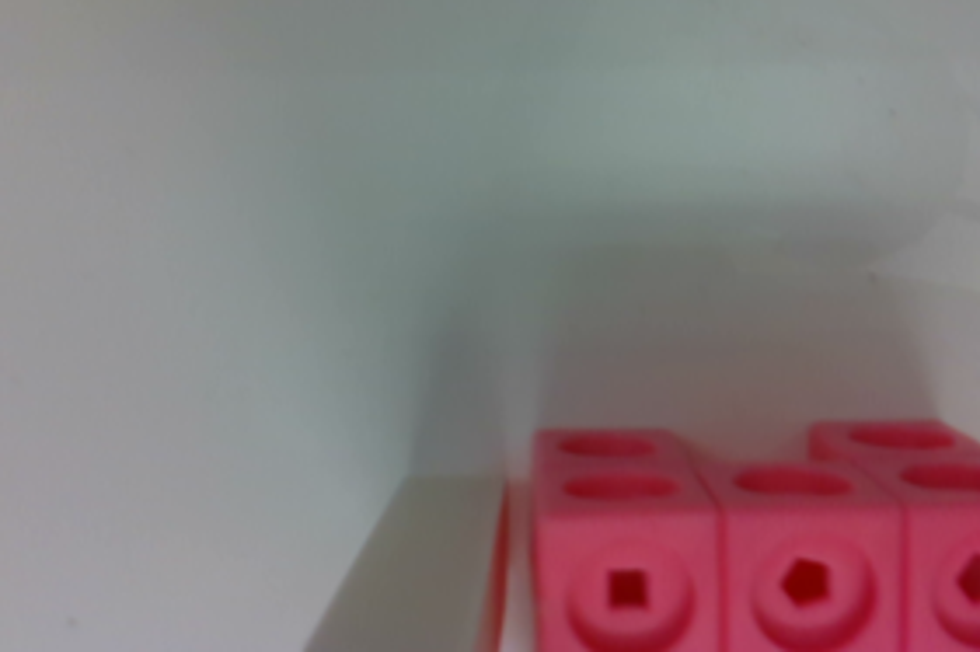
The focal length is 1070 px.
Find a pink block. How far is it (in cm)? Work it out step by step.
Location: (842, 570)
Opposite edges: (723, 557), (898, 557)
Size in pixels = 898 - 723 = 175 px
True size ≈ 2.2 cm
Distance = focal length · true size / size in pixels = 1070 · 2.2 / 175 = 13.5 cm
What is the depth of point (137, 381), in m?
0.17
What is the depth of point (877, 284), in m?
0.17
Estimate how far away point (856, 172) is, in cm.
16.9
